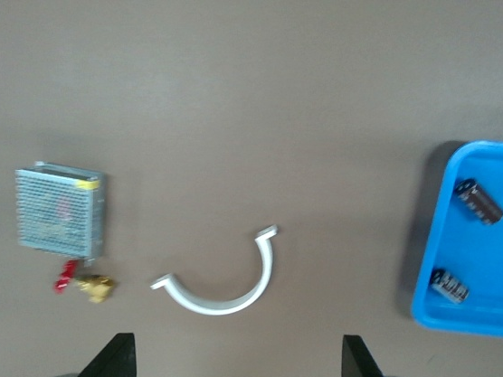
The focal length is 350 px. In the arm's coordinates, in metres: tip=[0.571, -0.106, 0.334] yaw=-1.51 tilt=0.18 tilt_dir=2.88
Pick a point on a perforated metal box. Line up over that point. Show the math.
Perforated metal box: at (60, 198)
Spot straight below the gripper: (266, 204)
Offset right in the picture ≈ -0.275 m
Offset up in the picture ≈ 0.018 m
Picture right, in the arm's axes = (cos(yaw), sin(yaw)) = (cos(-1.51), sin(-1.51)) = (0.061, -0.998)
Picture up, in the arm's axes = (-sin(yaw), cos(yaw)) = (0.998, 0.061)
Move = offset right · picture right + offset up · picture up = -0.275 · (0.061, -0.998) + 0.018 · (0.998, 0.061) = (0.001, 0.276) m
Goal = tip + move = (0.571, -0.106) + (0.001, 0.276) = (0.572, 0.170) m
Length of the move = √(0.001² + 0.276²) = 0.276 m
Lined up to begin with (within 0.02 m)? 0.276 ≥ 0.02, so no
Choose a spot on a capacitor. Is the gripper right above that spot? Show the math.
Capacitor: at (469, 190)
Spot straight below the gripper: (266, 204)
Offset right in the picture ≈ 0.259 m
Offset up in the picture ≈ 0.022 m
Picture right, in the arm's axes = (cos(yaw), sin(yaw)) = (cos(-1.51), sin(-1.51)) = (0.061, -0.998)
Picture up, in the arm's axes = (-sin(yaw), cos(yaw)) = (0.998, 0.061)
Move = offset right · picture right + offset up · picture up = 0.259 · (0.061, -0.998) + 0.022 · (0.998, 0.061) = (0.038, -0.257) m
Goal = tip + move = (0.571, -0.106) + (0.038, -0.257) = (0.609, -0.363) m
Length of the move = √(0.038² + (-0.257)²) = 0.260 m
Lined up (within 0.02 m)? 0.260 ≥ 0.02, so no
